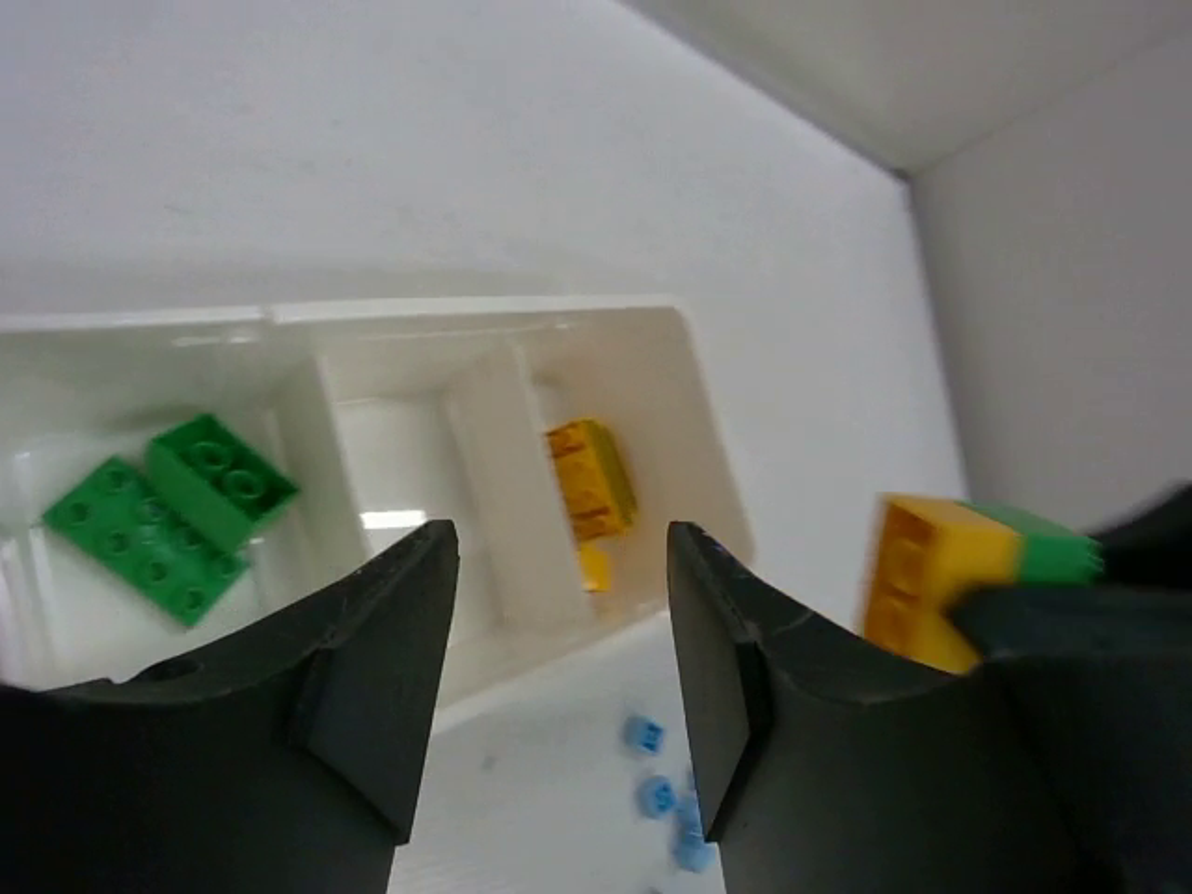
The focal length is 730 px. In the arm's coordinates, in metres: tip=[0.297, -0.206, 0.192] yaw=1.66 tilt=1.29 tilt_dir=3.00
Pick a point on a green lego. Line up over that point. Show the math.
Green lego: at (209, 475)
Spot straight below the gripper: (297, 620)
Gap right in the picture ≈ -0.045 m
Gap up in the picture ≈ 0.045 m
Picture right, in the arm's axes = (cos(yaw), sin(yaw)) = (cos(1.66), sin(1.66)) = (-0.089, 0.996)
Picture up, in the arm's axes = (-sin(yaw), cos(yaw)) = (-0.996, -0.089)
Move = gap right * picture right + gap up * picture up = -0.045 * (-0.089, 0.996) + 0.045 * (-0.996, -0.089) = (-0.041, -0.049) m
Target = tip + move = (0.297, -0.206) + (-0.041, -0.049) = (0.256, -0.255) m
Length of the move = sqrt((-0.041)^2 + (-0.049)^2) = 0.064 m
Lined up before the move (within 0.02 m)? 0.064 >= 0.02, so no
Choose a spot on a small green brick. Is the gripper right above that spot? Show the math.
Small green brick: at (114, 516)
Spot straight below the gripper: (297, 620)
Gap right in the picture ≈ -0.071 m
Gap up in the picture ≈ 0.030 m
Picture right, in the arm's axes = (cos(yaw), sin(yaw)) = (cos(1.66), sin(1.66)) = (-0.089, 0.996)
Picture up, in the arm's axes = (-sin(yaw), cos(yaw)) = (-0.996, -0.089)
Move = gap right * picture right + gap up * picture up = -0.071 * (-0.089, 0.996) + 0.030 * (-0.996, -0.089) = (-0.024, -0.073) m
Target = tip + move = (0.297, -0.206) + (-0.024, -0.073) = (0.273, -0.279) m
Length of the move = sqrt((-0.024)^2 + (-0.073)^2) = 0.077 m
Lined up (within 0.02 m)? 0.077 >= 0.02, so no
